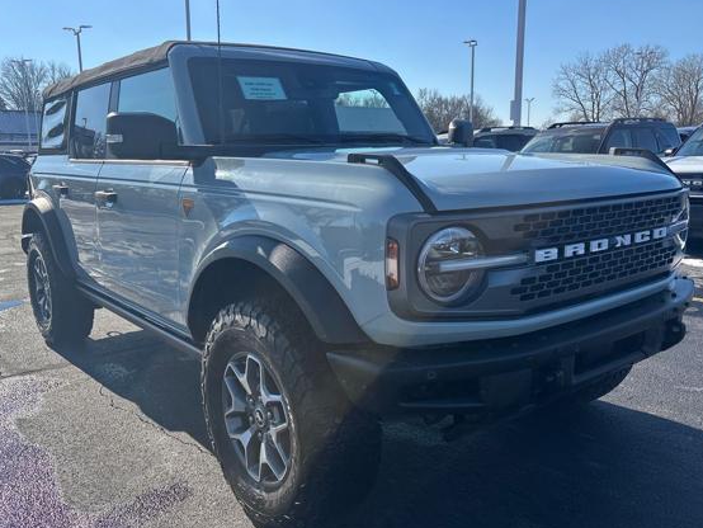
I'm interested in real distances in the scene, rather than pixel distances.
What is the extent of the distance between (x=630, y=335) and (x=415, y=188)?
1.15 metres

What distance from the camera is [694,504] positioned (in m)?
2.97

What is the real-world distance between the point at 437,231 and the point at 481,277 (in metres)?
0.24

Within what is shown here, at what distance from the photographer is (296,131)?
3628 mm

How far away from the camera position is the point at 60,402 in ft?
13.9

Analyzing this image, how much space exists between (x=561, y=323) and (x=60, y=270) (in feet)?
12.8

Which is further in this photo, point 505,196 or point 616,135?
point 616,135

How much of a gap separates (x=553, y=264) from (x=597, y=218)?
0.31m

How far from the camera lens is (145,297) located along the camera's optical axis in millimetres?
3858

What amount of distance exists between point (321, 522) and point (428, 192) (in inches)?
53.6

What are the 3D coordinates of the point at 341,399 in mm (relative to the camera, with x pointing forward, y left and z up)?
(2446, 36, -501)

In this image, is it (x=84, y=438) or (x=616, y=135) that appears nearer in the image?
(x=84, y=438)

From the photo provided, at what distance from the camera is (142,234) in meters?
3.72

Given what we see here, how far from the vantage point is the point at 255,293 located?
283cm

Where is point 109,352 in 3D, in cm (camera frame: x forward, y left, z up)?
(530, 196, -71)

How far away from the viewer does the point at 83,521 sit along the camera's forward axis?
290 centimetres

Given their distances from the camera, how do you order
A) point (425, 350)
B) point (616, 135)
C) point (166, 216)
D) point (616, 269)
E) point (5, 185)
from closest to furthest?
point (425, 350), point (616, 269), point (166, 216), point (616, 135), point (5, 185)

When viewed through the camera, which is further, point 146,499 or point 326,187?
point 146,499

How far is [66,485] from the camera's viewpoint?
321 cm

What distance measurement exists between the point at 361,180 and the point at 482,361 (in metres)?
0.75

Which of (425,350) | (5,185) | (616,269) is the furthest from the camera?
(5,185)

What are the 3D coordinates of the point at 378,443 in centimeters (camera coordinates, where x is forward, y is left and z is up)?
(257, -11, -70)

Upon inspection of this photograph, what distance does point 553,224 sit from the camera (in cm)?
247
